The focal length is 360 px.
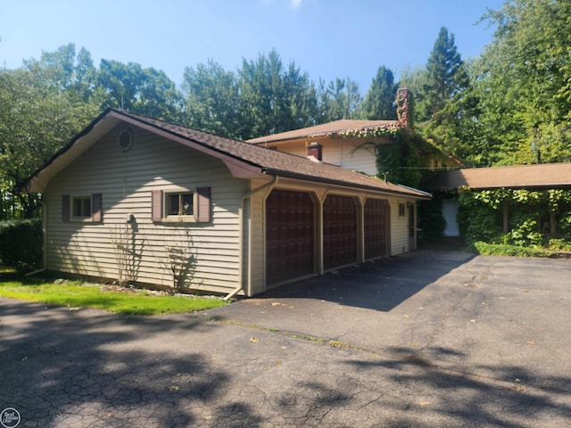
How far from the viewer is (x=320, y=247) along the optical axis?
10.0 metres

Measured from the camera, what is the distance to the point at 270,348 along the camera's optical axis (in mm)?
4734

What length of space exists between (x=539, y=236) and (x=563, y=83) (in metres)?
12.8

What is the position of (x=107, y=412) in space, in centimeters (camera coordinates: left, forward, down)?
(156, 312, 174)

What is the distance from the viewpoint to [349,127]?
18.7m

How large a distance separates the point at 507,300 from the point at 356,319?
383 centimetres

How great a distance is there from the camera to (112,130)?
980cm

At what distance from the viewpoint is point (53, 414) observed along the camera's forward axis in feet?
10.1

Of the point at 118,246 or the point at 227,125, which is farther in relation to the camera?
the point at 227,125

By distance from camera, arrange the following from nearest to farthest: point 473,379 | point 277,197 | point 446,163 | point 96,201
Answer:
point 473,379
point 277,197
point 96,201
point 446,163

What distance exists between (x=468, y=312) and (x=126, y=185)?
8.58 m

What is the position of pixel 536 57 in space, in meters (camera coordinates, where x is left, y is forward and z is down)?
(-16.38, 23.25, -10.21)

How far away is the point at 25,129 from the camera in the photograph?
13.3 metres

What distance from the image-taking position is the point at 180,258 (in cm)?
838

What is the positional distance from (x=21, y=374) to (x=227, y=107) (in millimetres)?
30628

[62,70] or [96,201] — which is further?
[62,70]

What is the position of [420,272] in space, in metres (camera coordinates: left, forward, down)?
(-4.23, 11.15, 1.83)

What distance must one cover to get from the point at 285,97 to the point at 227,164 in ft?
88.9

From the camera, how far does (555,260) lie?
14.2 meters

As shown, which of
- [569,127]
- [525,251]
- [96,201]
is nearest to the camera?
[96,201]

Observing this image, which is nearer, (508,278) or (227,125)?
(508,278)

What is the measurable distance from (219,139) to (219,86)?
81.6 feet

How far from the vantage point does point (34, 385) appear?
11.9ft
